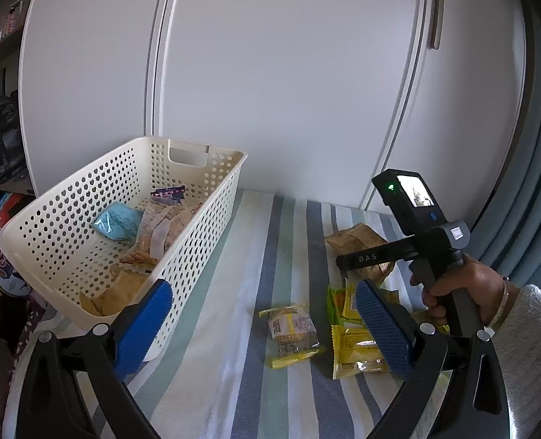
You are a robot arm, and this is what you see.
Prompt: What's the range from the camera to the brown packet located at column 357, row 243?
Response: I'd estimate 31.7 centimetres.

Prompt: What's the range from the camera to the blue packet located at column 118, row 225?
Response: I'd estimate 25.9 centimetres.

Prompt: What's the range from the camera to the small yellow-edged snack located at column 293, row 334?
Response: I'd estimate 20.7 centimetres.

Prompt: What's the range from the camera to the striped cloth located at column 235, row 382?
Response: I'd estimate 17.1 centimetres.

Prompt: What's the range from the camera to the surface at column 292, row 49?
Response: I'd estimate 29.9 centimetres.

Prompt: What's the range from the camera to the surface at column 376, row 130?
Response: I'd estimate 38.4 centimetres.

